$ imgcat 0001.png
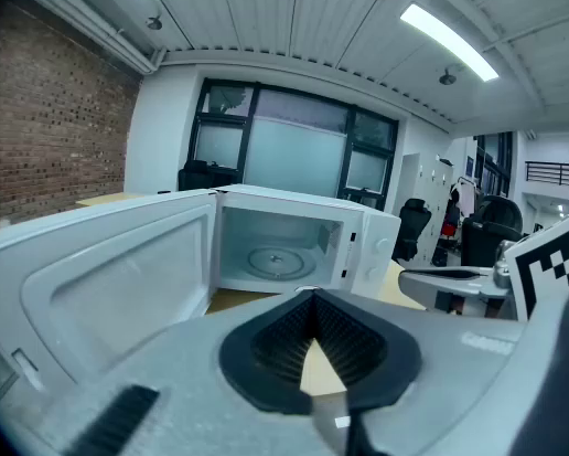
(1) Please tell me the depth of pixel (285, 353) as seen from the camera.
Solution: Approximately 0.081 meters
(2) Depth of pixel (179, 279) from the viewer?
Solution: Approximately 0.244 meters
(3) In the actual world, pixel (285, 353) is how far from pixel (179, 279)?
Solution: Approximately 0.233 meters
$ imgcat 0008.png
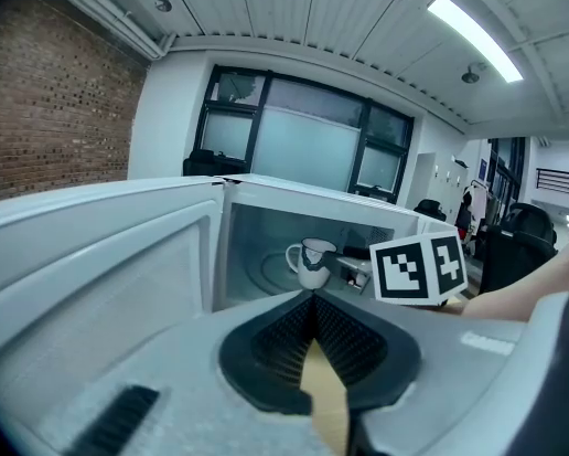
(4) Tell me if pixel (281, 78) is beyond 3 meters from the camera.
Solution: No
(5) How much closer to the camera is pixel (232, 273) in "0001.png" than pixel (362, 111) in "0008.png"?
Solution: 1.611 meters
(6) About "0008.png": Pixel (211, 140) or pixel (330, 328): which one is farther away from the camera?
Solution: Pixel (211, 140)
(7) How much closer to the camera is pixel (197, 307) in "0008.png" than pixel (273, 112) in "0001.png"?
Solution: 1.989 meters
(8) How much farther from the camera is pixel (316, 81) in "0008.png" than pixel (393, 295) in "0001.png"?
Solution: 1.476 meters
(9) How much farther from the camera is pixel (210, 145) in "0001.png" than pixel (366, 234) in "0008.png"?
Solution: 1.960 meters
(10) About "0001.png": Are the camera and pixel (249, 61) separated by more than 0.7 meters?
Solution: Yes
